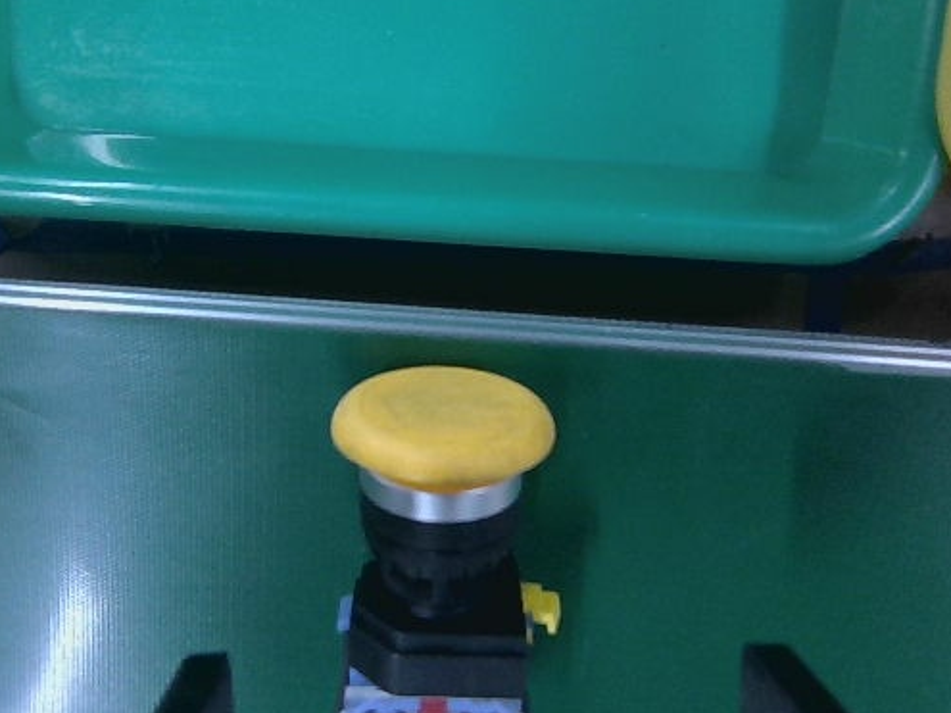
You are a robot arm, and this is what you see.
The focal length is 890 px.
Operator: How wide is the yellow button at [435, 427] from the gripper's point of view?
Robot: approx. 4.0 centimeters
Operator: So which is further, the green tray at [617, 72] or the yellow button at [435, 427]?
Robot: the green tray
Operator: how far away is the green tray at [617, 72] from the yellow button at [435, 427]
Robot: approx. 12.1 centimeters
